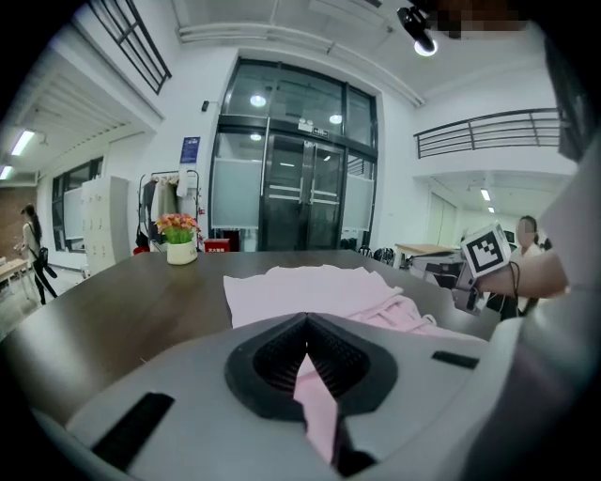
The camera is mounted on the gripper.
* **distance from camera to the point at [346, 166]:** 2.737 metres
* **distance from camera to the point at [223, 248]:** 1.868 metres
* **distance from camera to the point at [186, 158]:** 1.654 metres
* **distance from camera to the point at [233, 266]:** 0.485 metres
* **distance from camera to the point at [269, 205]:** 2.507 metres
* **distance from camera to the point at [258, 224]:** 2.479 metres
